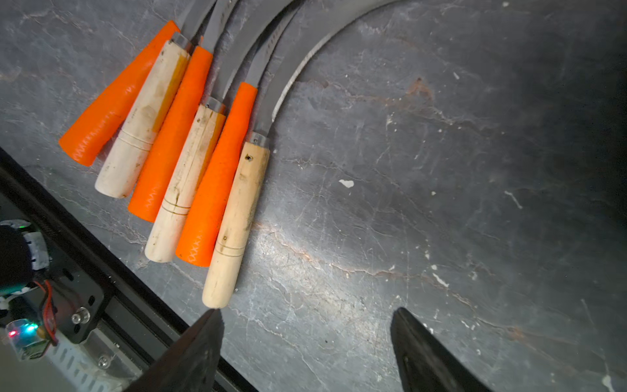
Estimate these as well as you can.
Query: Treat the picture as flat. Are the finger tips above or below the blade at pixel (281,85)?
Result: The finger tips appear below the blade at pixel (281,85) in the picture.
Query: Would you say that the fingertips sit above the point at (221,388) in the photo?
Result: Yes.
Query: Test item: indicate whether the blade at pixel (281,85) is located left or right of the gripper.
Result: The blade at pixel (281,85)? left.
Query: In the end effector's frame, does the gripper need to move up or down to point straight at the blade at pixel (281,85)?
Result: Go up.
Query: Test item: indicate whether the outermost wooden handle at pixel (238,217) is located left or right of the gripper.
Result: The outermost wooden handle at pixel (238,217)? left.
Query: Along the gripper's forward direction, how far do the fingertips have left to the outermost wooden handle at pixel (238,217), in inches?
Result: I'd say 3.2 inches.
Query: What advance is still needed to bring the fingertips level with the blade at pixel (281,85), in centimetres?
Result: 13.4 centimetres.
